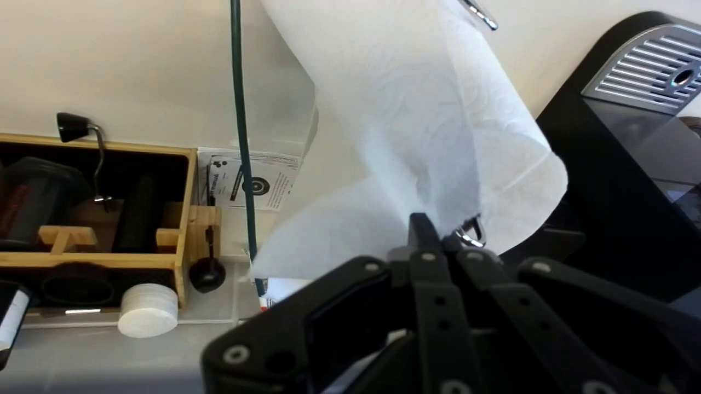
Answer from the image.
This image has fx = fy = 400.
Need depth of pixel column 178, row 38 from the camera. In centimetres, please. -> 45.7cm
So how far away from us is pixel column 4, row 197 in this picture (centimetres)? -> 51.8cm
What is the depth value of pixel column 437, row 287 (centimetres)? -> 10.3cm
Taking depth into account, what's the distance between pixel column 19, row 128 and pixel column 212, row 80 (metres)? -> 0.259m
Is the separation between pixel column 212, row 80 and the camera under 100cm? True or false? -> True
